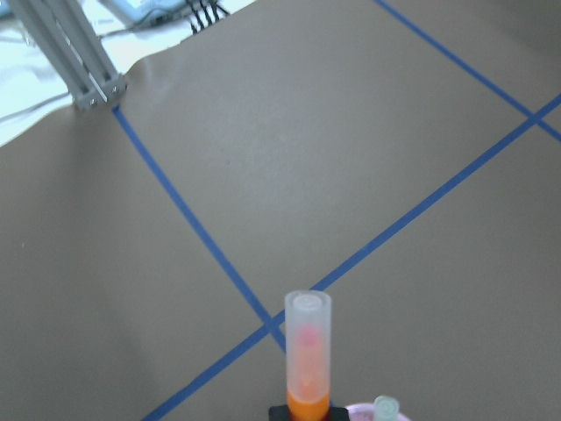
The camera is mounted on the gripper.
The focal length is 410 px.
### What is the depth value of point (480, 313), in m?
0.398 m.

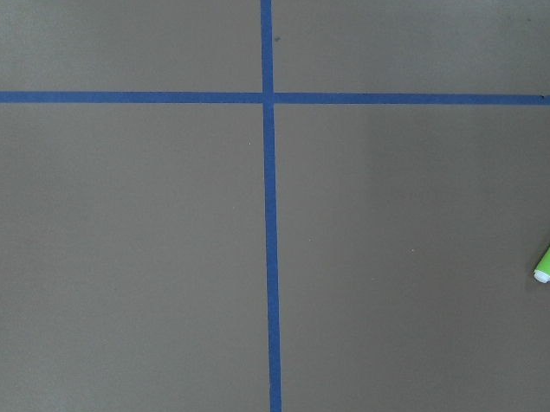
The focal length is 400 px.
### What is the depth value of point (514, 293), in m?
0.379 m.

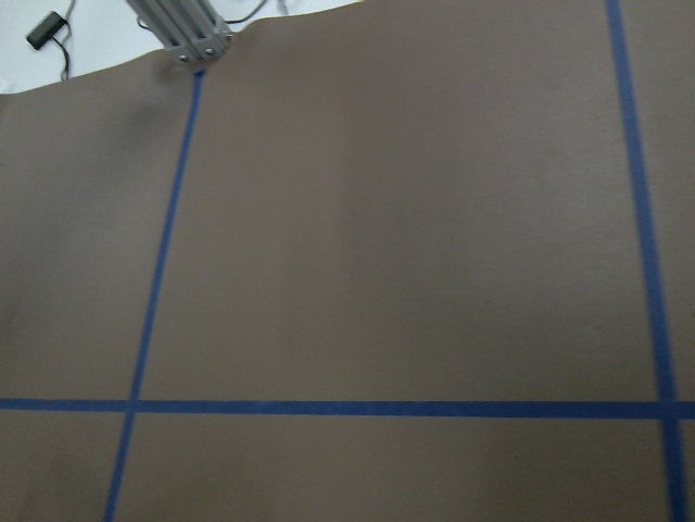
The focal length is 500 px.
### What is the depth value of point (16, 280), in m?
0.521 m.

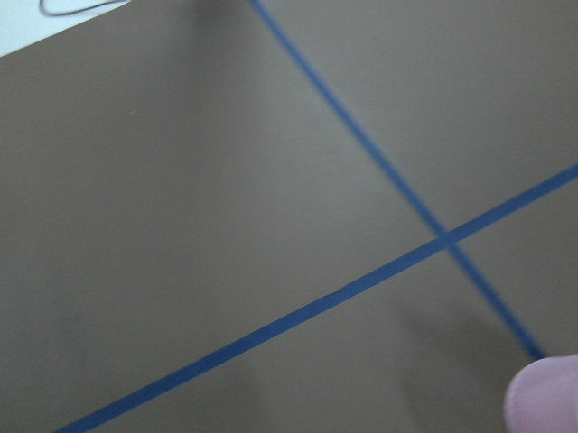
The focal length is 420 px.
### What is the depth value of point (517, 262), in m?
0.328 m.

